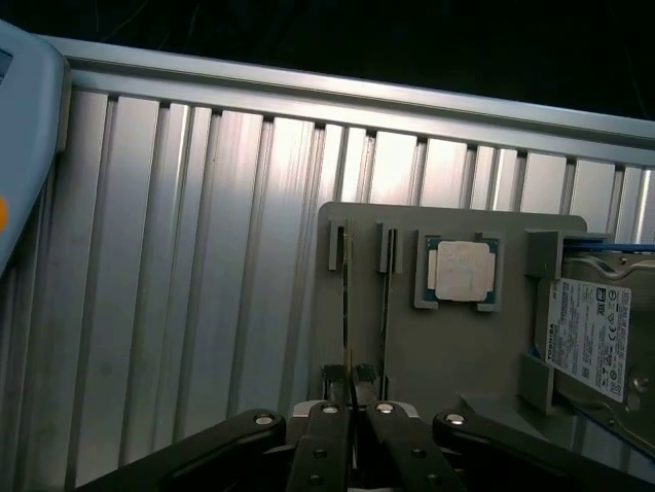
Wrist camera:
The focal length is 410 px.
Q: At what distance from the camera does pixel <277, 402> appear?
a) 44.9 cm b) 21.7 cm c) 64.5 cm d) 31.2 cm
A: d
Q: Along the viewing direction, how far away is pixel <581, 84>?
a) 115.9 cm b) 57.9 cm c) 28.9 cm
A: a
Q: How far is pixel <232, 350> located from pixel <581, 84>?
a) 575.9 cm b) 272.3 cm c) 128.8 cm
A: c
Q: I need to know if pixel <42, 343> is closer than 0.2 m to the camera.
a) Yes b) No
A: b
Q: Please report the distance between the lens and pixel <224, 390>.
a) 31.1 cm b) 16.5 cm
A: a
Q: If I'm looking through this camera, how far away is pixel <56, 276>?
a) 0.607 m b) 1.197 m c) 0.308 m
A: c
